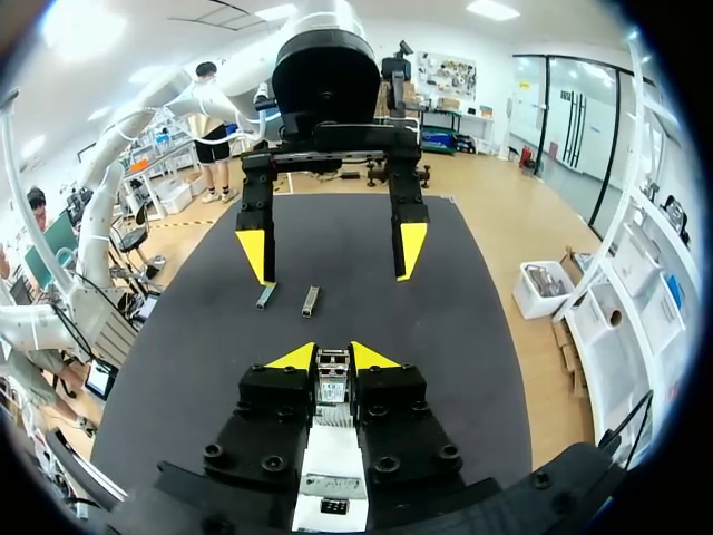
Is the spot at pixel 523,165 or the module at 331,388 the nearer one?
module at 331,388
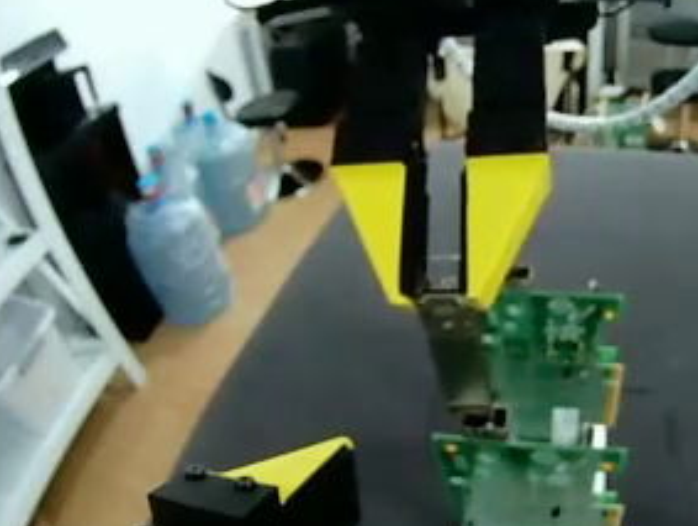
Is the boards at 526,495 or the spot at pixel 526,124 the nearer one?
spot at pixel 526,124
